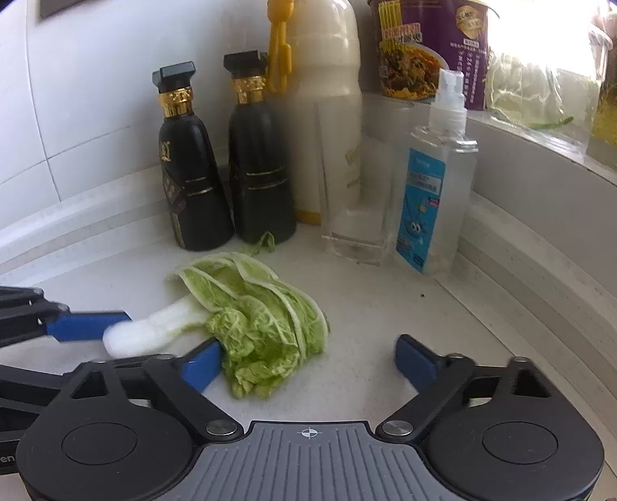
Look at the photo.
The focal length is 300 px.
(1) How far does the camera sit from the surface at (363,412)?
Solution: 4.9 in
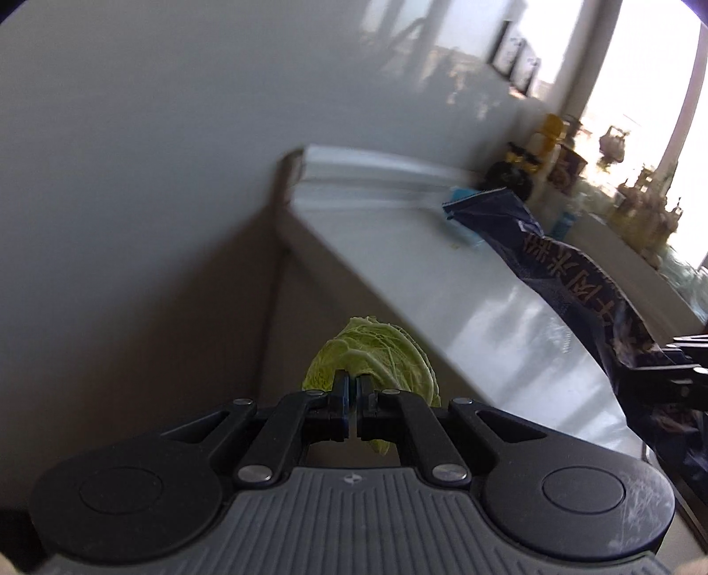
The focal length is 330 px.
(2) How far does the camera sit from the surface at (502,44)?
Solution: 12.3 in
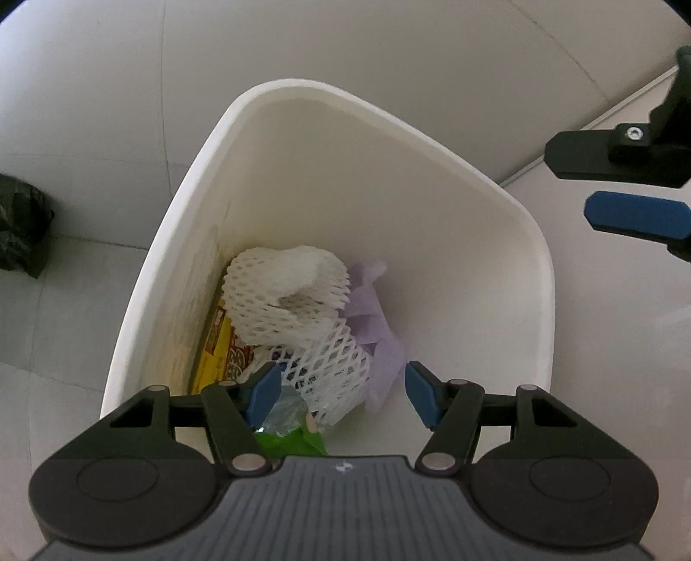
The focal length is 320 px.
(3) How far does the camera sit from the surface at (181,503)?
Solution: 1.7 in
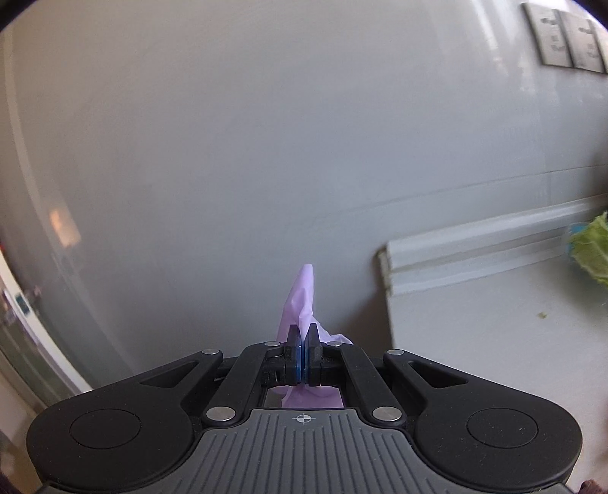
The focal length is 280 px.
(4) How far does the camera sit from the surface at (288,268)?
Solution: 15.3 in
